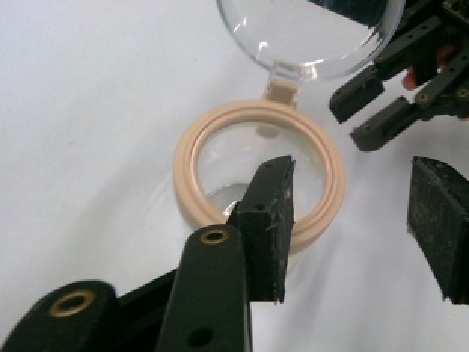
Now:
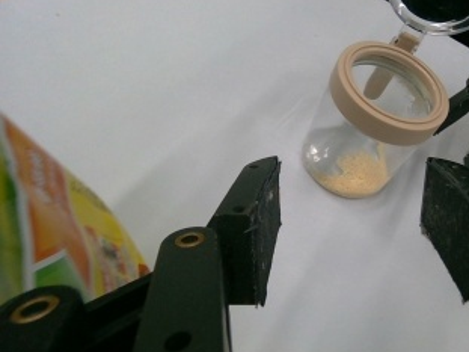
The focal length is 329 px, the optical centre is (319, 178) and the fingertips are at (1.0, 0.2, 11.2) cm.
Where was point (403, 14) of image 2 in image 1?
[265, 58]
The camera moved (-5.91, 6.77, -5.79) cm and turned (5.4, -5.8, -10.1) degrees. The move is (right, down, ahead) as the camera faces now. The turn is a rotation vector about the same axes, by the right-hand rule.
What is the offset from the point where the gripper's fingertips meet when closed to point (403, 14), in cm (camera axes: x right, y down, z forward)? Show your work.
In image 1: (265, 58)
Lens distortion: small
Corrected for the turn = (265, 58) rotated by (-5.4, 5.8, 10.1) degrees = (318, 88)
Disparity in x = 318 - 403 = -85 px
Pixels from centre = 318 - 319 = -1 px
Depth = (focal length · move right - pixels from centre · move ahead) / disparity = (329 · (-5.91) - (-1) · (-5.79)) / (-85) = (-1944.39 - 5.79) / (-85) = -1950.18 / (-85) = 22.9 cm
Right of the camera = (x - centre x) · depth / focal length = (403 - 319) · 22.9 / 329 = 5.8 cm
Down from the camera = (y - centre y) · depth / focal length = (14 - 178) · 22.9 / 329 = -11.4 cm
Offset = (right, down, depth) - fingertips = (5.8, -11.4, 22.9) - (1.0, 0.2, 11.2) = (4.8, -11.6, 11.7) cm
Would the fingertips close on that exact spot? no
